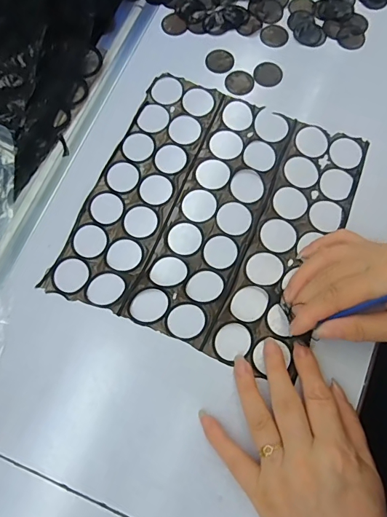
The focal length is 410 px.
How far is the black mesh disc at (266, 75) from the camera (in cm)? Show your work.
Edges: (253, 74), (282, 74)
Physical size ≈ 2.9 cm
Apparent size = 282 - 253 = 29 px
Distance = focal length × physical size / apparent size = 410 × 2.9 / 29 = 41.0 cm
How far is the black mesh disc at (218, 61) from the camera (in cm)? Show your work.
Edges: (205, 61), (234, 61)
Physical size ≈ 2.9 cm
Apparent size = 234 - 205 = 29 px
Distance = focal length × physical size / apparent size = 410 × 2.9 / 29 = 41.0 cm
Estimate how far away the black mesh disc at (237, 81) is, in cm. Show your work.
Edges: (224, 83), (254, 83)
Physical size ≈ 2.9 cm
Apparent size = 254 - 224 = 30 px
Distance = focal length × physical size / apparent size = 410 × 2.9 / 30 = 39.6 cm
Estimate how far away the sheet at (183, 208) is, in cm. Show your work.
Edges: (58, 256), (292, 350)
Physical size ≈ 22.1 cm
Apparent size = √((292 - 58)² + (350 - 256)²) = 252 px
Distance = focal length × physical size / apparent size = 410 × 22.1 / 252 = 36.0 cm
